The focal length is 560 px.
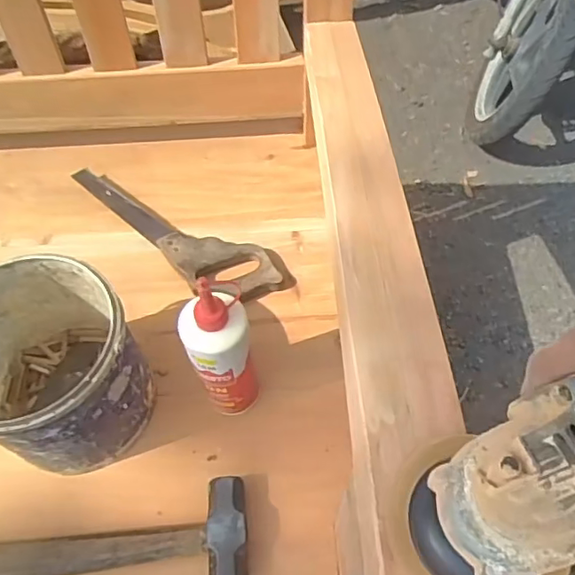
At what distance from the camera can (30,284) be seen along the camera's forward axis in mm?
615

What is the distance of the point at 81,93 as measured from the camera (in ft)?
2.734

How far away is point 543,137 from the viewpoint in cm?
171.1

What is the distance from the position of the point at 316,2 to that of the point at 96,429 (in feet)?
1.937

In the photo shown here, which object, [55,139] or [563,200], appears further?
[563,200]

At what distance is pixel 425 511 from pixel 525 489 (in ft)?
0.286

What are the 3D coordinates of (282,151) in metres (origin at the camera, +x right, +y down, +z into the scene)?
(-0.008, -0.219, 0.906)

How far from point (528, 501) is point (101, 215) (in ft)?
2.432

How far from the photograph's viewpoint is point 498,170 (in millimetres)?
1629

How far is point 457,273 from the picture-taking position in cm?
141.9

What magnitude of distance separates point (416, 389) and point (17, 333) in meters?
0.509

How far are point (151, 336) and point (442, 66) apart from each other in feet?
5.270

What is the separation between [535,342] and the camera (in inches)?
51.71

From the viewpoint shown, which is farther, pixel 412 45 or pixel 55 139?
pixel 412 45

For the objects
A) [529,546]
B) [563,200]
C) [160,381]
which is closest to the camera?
[529,546]

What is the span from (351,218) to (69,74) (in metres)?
0.571

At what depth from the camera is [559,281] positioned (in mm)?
1427

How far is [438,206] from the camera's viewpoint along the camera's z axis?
1.550 m

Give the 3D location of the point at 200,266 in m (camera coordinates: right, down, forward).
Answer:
(-0.117, -0.028, 0.758)

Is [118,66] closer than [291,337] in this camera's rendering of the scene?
No

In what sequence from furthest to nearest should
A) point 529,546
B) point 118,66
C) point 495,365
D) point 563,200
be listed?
point 563,200 → point 495,365 → point 118,66 → point 529,546

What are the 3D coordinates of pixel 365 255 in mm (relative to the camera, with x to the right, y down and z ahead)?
(58, -24, 423)

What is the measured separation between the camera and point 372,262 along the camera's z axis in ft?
1.374
